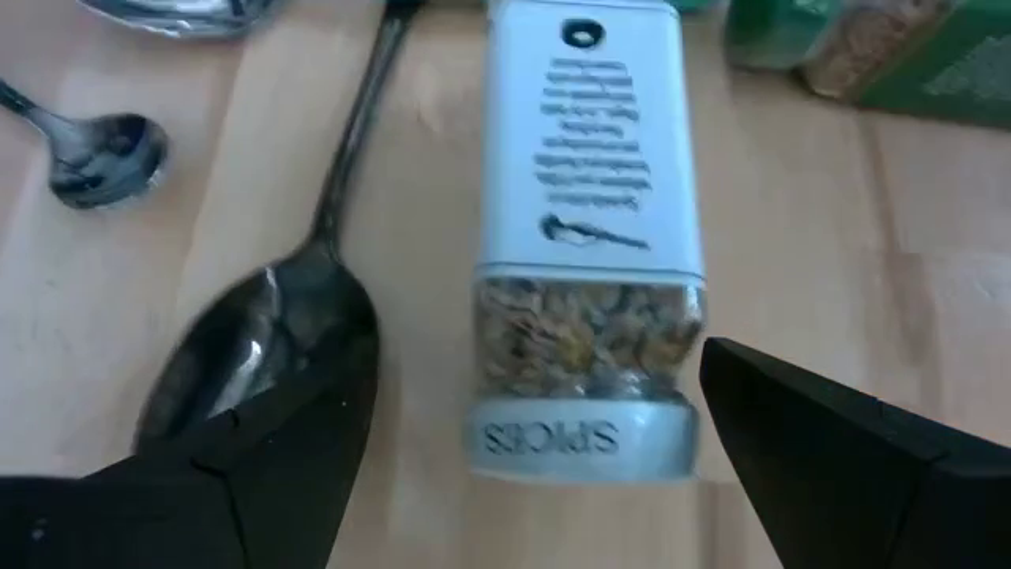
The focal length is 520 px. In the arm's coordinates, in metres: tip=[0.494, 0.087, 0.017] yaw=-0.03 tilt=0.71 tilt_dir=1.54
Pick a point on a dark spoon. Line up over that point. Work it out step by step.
Dark spoon: pixel (261, 348)
Spot straight below the gripper: (553, 369)
Error right in the image ≈ -0.059 m
Error up in the image ≈ 0.002 m
Image right, in the arm's axes = (cos(yaw), sin(yaw)) = (cos(-0.03), sin(-0.03)) = (1.000, -0.030)
Image up, in the arm's axes = (-sin(yaw), cos(yaw)) = (0.030, 1.000)
Move = error right × image right + error up × image up = -0.059 × (1.000, -0.030) + 0.002 × (0.030, 1.000) = (-0.059, 0.004) m
New position = tip + move = (0.494, 0.087) + (-0.059, 0.004) = (0.435, 0.091) m
Length of the move = √((-0.059)² + 0.004²) = 0.059 m
Lined up before the move (within 0.02 m)? 0.059 ≥ 0.02, so no
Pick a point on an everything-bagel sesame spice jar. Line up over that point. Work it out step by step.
Everything-bagel sesame spice jar: pixel (585, 237)
Spot straight below the gripper: (553, 369)
Error right in the image ≈ 0.003 m
Error up in the image ≈ 0.019 m
Image right, in the arm's axes = (cos(yaw), sin(yaw)) = (cos(-0.03), sin(-0.03)) = (1.000, -0.030)
Image up, in the arm's axes = (-sin(yaw), cos(yaw)) = (0.030, 1.000)
Move = error right × image right + error up × image up = 0.003 × (1.000, -0.030) + 0.019 × (0.030, 1.000) = (0.004, 0.019) m
New position = tip + move = (0.494, 0.087) + (0.004, 0.019) = (0.498, 0.106) m
Length of the move = √(0.004² + 0.019²) = 0.019 m
Lined up before the move (within 0.02 m)? 0.019 < 0.02, so yes
